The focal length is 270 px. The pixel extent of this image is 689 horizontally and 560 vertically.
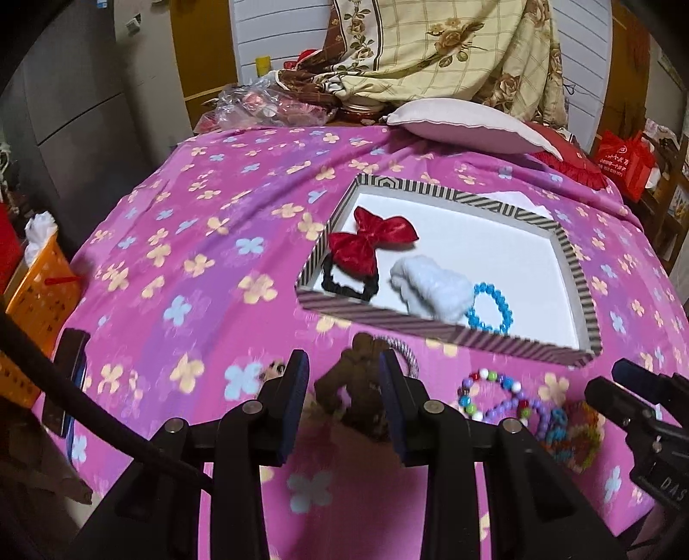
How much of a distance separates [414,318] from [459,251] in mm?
145

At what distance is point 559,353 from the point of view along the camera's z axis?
0.615ft

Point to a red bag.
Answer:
(625, 160)

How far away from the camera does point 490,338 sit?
0.203 metres

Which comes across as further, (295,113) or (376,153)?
(295,113)

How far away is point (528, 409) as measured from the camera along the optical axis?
0.566 ft

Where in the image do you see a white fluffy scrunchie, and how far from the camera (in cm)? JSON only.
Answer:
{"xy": [431, 289], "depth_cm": 21.7}

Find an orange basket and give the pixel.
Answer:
[35, 302]

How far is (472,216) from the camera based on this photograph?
1.156ft

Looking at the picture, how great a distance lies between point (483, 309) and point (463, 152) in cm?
42.3

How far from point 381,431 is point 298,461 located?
0.228 ft

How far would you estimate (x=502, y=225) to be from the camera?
0.341m

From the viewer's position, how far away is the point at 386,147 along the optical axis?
51.1 cm

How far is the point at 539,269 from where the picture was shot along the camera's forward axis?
28.7 centimetres

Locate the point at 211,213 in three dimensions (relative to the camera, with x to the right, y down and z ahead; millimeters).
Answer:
(-201, -114, 350)

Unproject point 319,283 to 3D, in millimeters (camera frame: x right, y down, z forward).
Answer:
(-27, -6, 273)

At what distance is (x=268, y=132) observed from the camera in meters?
0.635

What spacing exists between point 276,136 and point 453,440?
0.732 meters

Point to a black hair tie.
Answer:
[370, 288]

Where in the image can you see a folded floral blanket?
(431, 48)

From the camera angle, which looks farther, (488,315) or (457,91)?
(457,91)

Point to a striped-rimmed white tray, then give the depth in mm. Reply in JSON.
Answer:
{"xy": [448, 332], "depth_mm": 215}

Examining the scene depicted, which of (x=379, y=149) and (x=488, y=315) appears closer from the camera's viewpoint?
(x=488, y=315)
